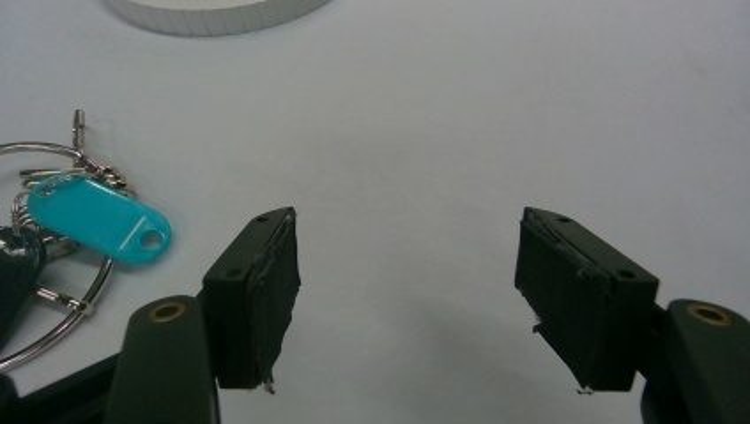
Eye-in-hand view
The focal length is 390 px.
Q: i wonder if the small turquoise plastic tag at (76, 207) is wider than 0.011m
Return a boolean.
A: True
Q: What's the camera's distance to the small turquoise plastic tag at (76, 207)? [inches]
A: It's 5.4in away.
